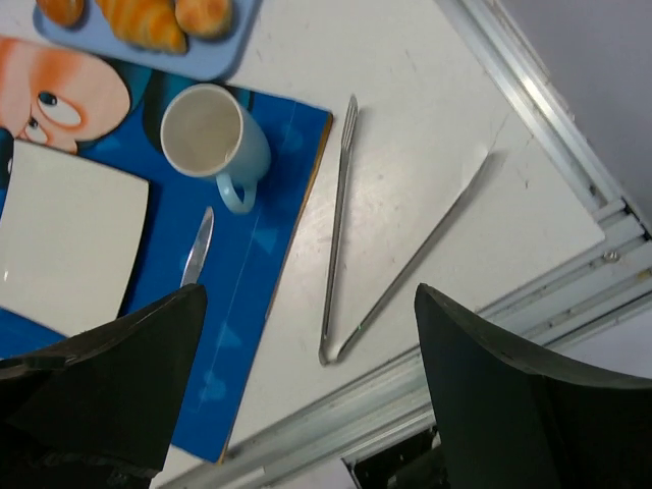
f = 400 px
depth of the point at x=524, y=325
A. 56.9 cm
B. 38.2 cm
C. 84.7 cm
B.
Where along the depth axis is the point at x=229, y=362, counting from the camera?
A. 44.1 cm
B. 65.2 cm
A.
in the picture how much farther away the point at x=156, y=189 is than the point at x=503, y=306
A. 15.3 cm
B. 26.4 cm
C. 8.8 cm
C.
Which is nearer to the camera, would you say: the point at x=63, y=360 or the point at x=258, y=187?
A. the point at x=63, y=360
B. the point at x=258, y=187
A.
